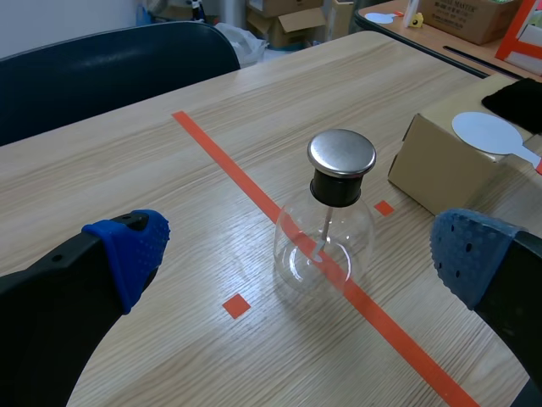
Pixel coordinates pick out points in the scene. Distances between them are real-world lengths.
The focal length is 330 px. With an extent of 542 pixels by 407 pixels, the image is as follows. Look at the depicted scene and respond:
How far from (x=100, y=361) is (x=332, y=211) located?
0.23 metres

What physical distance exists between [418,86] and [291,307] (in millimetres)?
502

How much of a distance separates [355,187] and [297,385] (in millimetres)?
171

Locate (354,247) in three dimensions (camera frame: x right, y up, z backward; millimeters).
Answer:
(71, -32, -291)

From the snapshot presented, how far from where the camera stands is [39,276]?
63 millimetres

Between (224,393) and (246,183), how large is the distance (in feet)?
0.80

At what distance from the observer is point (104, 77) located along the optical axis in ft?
1.76

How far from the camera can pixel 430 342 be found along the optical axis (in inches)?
12.05

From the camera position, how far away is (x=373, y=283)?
13.51 inches

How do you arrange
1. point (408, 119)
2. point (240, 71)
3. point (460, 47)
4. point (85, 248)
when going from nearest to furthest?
point (85, 248) < point (408, 119) < point (240, 71) < point (460, 47)

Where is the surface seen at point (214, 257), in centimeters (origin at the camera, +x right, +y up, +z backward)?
(-6.3, -5.0, -35.6)

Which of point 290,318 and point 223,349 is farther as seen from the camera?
point 290,318

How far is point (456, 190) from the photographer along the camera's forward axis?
0.37 m

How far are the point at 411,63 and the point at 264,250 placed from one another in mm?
544

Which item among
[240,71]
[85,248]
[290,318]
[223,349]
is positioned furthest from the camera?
[240,71]

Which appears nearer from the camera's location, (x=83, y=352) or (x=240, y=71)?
(x=83, y=352)

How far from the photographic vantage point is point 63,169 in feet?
1.43

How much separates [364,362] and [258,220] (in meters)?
0.19

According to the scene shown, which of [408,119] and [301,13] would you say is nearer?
[408,119]

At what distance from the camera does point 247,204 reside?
1.330 feet

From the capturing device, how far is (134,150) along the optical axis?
0.46 m

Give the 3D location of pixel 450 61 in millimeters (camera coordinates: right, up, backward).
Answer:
(365, 308, -680)

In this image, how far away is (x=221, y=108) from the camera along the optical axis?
53.7cm
